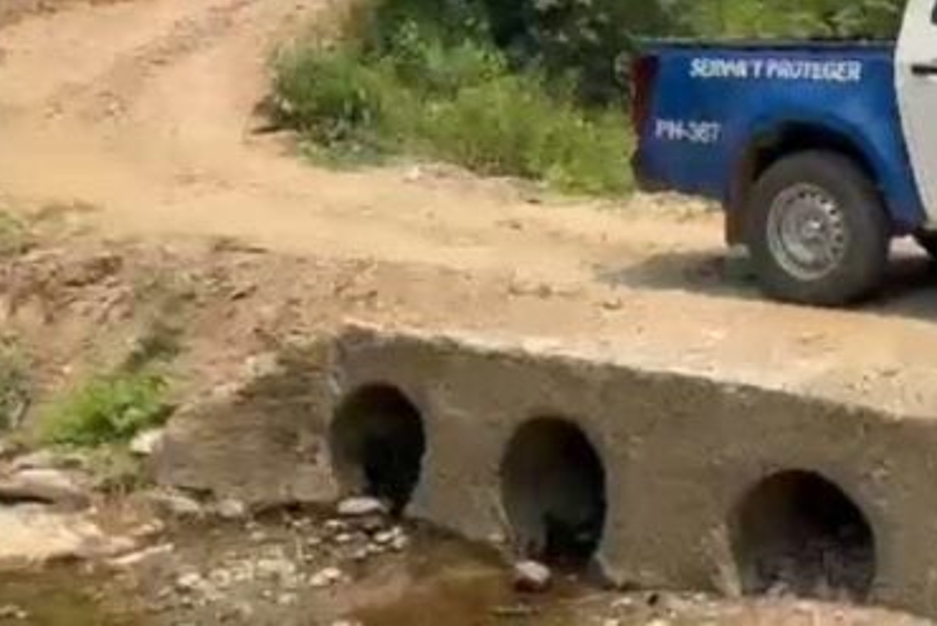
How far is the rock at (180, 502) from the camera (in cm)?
959.4
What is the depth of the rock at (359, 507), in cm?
947.7
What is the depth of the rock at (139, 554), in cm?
910.2
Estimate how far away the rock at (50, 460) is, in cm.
1003.9
